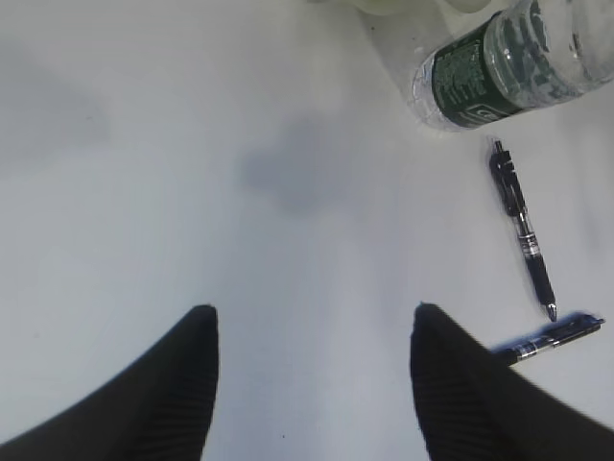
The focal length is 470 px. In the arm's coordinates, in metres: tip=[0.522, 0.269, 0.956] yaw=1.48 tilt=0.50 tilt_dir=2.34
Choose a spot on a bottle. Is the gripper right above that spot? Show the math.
Bottle: pixel (542, 53)
Going straight down, the gripper lands at: (213, 268)
Offset right in the image: about 0.148 m
Offset up in the image: about 0.114 m
Image right, in the arm's axes = (cos(yaw), sin(yaw)) = (cos(1.48), sin(1.48)) = (0.091, 0.996)
Image up, in the arm's axes = (-sin(yaw), cos(yaw)) = (-0.996, 0.091)
Move = offset right * image right + offset up * image up = 0.148 * (0.091, 0.996) + 0.114 * (-0.996, 0.091) = (-0.100, 0.158) m
Target = tip + move = (0.522, 0.269) + (-0.100, 0.158) = (0.422, 0.427) m
Distance to move = sqrt((-0.100)^2 + 0.158^2) = 0.187 m
Lined up (within 0.02 m)? 0.187 >= 0.02, so no
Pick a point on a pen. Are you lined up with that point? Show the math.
Pen: pixel (502, 165)
Going straight down, the gripper lands at: (213, 268)
Offset right in the image: about 0.214 m
Offset up in the image: about 0.071 m
Image right, in the arm's axes = (cos(yaw), sin(yaw)) = (cos(1.48), sin(1.48)) = (0.091, 0.996)
Image up, in the arm's axes = (-sin(yaw), cos(yaw)) = (-0.996, 0.091)
Move = offset right * image right + offset up * image up = 0.214 * (0.091, 0.996) + 0.071 * (-0.996, 0.091) = (-0.051, 0.220) m
Target = tip + move = (0.522, 0.269) + (-0.051, 0.220) = (0.471, 0.489) m
Distance to move = sqrt((-0.051)^2 + 0.220^2) = 0.226 m
Lined up (within 0.02 m)? 0.226 >= 0.02, so no
